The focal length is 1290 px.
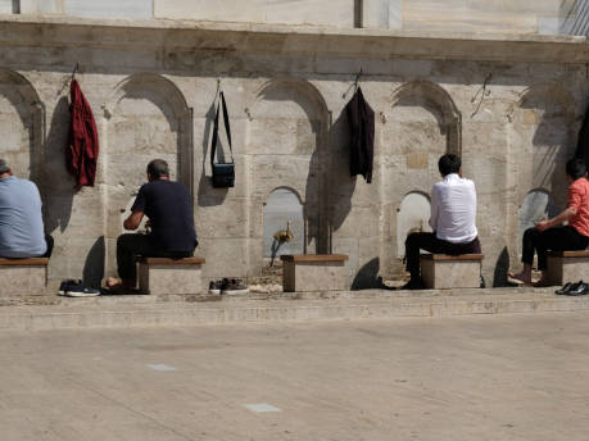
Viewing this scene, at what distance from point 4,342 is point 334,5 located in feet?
25.1

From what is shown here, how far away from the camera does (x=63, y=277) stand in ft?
52.2

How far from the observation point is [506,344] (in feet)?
37.4

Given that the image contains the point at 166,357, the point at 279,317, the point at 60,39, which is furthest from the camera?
the point at 60,39

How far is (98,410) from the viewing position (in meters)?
7.79

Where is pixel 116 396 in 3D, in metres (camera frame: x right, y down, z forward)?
(-1.15, 1.14, 8.31)

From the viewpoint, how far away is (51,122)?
1573cm

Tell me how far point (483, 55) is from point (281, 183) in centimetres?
328

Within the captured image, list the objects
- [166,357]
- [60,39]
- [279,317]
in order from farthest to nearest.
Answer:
[60,39] > [279,317] > [166,357]

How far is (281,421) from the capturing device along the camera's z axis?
757 cm

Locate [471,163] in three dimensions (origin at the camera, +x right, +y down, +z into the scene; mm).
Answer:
(2413, -778, 17555)

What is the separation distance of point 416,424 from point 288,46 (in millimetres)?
9741

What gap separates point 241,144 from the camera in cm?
1658

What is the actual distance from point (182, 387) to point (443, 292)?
22.1 feet

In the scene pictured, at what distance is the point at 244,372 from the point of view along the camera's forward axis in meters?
9.45

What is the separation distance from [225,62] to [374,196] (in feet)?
8.75

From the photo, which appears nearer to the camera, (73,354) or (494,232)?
(73,354)

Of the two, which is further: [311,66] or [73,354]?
[311,66]

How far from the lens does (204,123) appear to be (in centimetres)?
1637

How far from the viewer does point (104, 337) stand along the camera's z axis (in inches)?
456

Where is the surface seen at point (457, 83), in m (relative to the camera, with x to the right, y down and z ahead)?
(2.21, -1.85, 17.45)

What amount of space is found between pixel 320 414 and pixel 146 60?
9132 mm

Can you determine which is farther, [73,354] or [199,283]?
[199,283]
